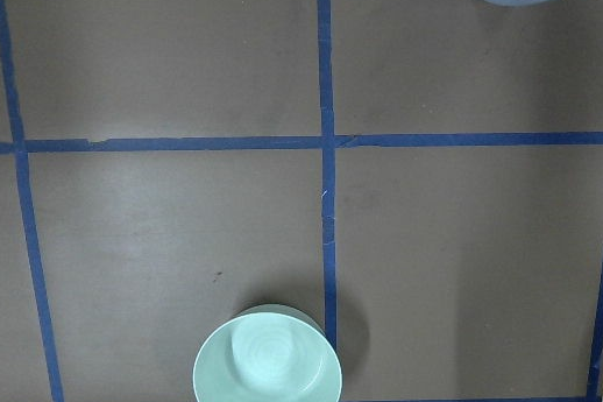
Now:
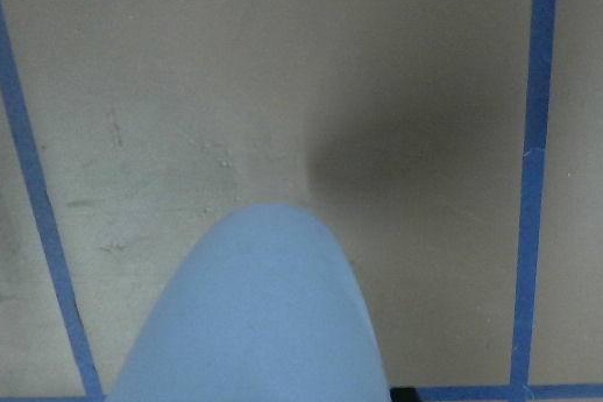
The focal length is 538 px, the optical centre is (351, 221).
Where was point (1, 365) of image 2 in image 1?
[265, 108]
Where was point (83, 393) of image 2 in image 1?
[320, 133]
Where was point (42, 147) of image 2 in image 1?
out of view
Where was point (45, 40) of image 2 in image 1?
out of view
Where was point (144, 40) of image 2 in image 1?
out of view
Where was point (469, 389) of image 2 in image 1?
[592, 135]
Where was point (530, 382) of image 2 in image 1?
out of view
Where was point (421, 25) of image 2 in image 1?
out of view
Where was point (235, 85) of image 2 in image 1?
out of view
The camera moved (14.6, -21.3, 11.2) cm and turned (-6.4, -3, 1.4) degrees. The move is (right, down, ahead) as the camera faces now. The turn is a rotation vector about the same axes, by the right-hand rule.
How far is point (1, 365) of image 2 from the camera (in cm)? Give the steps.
Same point in image 1: (265, 108)
Lens distortion: small
Corrected for the turn = (265, 108) rotated by (6.4, 3, -1.4) degrees = (288, 46)
Parallax in y = 46 - 365 = -319 px
Pixels from centre = 46 - 221 = -175 px
Depth = (focal length × move down - pixels from centre × move ahead) / parallax = (538 × (-21.3) - (-175) × 11.2) / (-319) = (-11459.4 - (-1960)) / (-319) = -9499.4 / (-319) = 29.8 cm
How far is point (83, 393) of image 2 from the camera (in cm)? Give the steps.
Same point in image 1: (320, 133)
Lens distortion: small
Corrected for the turn = (320, 133) rotated by (6.4, 3, -1.4) degrees = (345, 71)
Parallax in y = 71 - 393 = -322 px
Pixels from centre = 71 - 221 = -150 px
Depth = (focal length × move down - pixels from centre × move ahead) / parallax = (538 × (-21.3) - (-150) × 11.2) / (-322) = (-11459.4 - (-1680)) / (-322) = -9779.4 / (-322) = 30.4 cm
